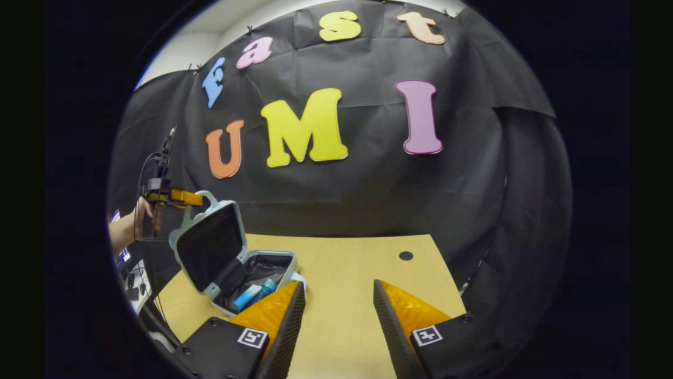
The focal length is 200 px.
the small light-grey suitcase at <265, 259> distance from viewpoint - 663 millimeters
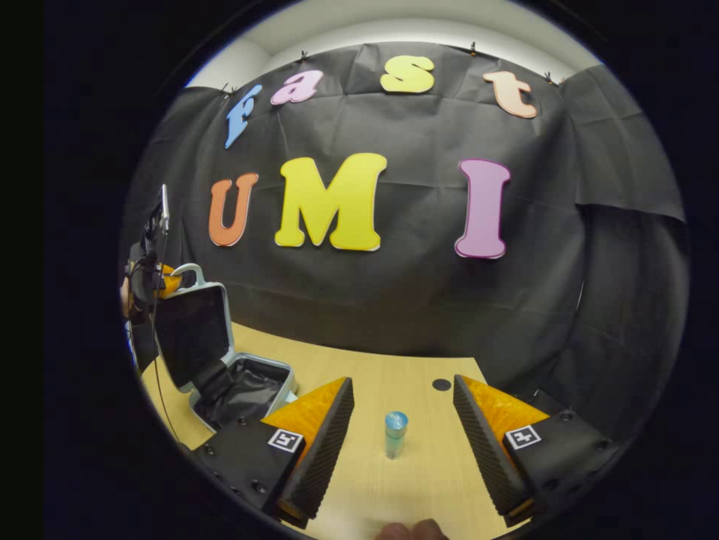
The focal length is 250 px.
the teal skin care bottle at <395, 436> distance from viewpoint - 304 millimeters
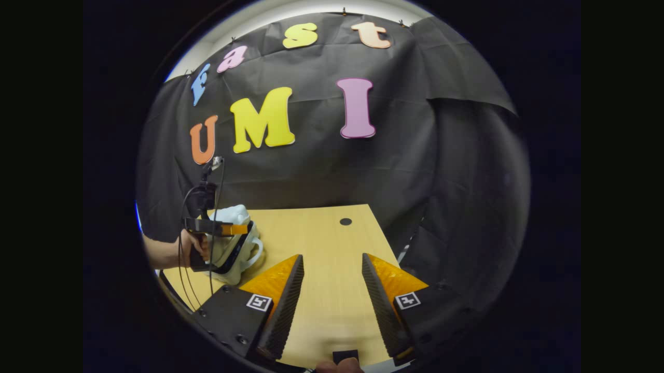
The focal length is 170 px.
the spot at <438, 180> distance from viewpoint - 806 millimeters
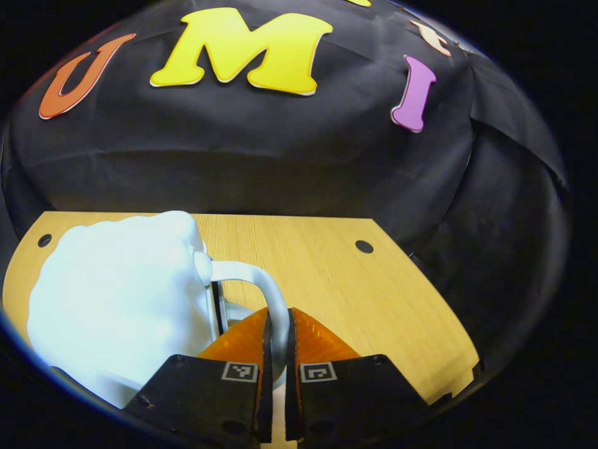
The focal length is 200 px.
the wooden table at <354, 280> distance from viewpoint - 392 millimeters
